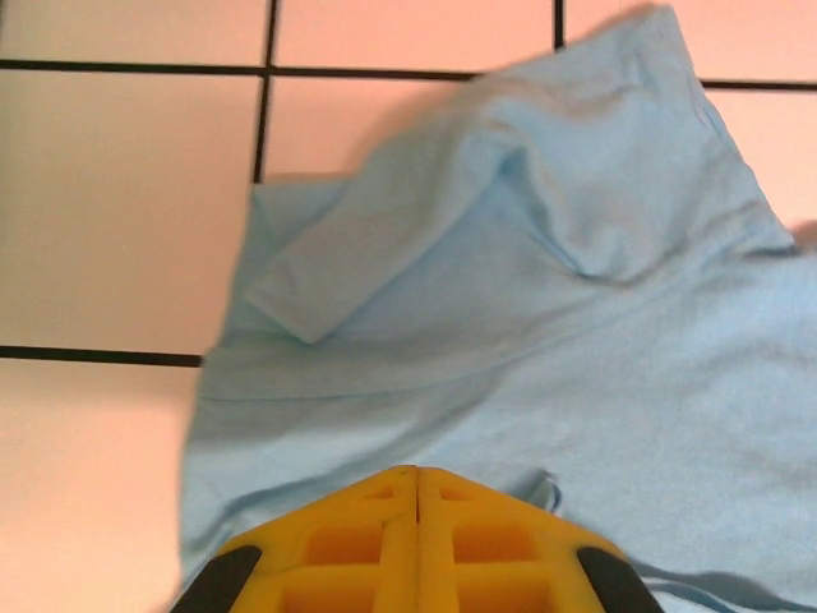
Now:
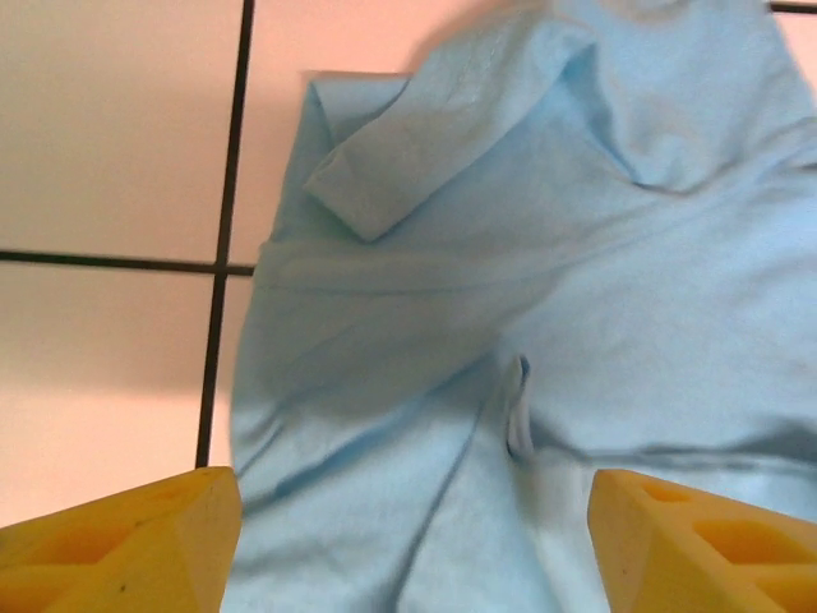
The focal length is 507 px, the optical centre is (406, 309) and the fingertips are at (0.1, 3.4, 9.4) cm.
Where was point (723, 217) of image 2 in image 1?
[668, 306]
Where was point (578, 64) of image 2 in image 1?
[514, 161]
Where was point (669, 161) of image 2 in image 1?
[611, 251]
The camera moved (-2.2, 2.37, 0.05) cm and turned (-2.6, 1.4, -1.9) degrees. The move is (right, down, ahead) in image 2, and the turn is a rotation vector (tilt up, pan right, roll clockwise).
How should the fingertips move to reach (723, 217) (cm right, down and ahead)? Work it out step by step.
Match in image 1: (668, 306)
Lens distortion: small
Corrected for the turn = (668, 306) rotated by (2.6, -1.4, 1.9) degrees = (653, 292)
Parallax in y = 292 - 217 = 75 px
Pixels from centre = 292 - 309 = -17 px
Depth = (focal length · move down - pixels from centre · move ahead) / parallax = (507 · 2.37 - (-17) · 0.05) / 75 = (1201.59 - (-0.85)) / 75 = 1202.44 / 75 = 16.0 cm
Right of the camera = (x - centre x) · depth / focal length = (723 - 406) · 16.0 / 507 = 10.0 cm
Down from the camera = (y - centre y) · depth / focal length = (217 - 309) · 16.0 / 507 = -2.9 cm
From the fingertips = (right, down, depth) - fingertips = (10.0, -2.9, 16.0) - (0.1, 3.4, 9.4) = (9.9, -6.3, 6.6) cm
Between the fingers? no
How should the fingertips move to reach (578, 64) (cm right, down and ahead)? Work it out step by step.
Match in image 1: (514, 161)
Lens distortion: small
Corrected for the turn = (514, 161) rotated by (2.6, -1.4, 1.9) degrees = (508, 140)
Parallax in y = 140 - 64 = 76 px
Pixels from centre = 140 - 309 = -169 px
Depth = (focal length · move down - pixels from centre · move ahead) / parallax = (507 · 2.37 - (-169) · 0.05) / 76 = (1201.59 - (-8.45)) / 76 = 1210.04 / 76 = 15.9 cm
Right of the camera ≈ 5.5 cm
Down from the camera ≈ -7.8 cm
From the fingertips = (right, down, depth) - fingertips = (5.5, -7.8, 15.9) - (0.1, 3.4, 9.4) = (5.4, -11.2, 6.5) cm
Between the fingers? no
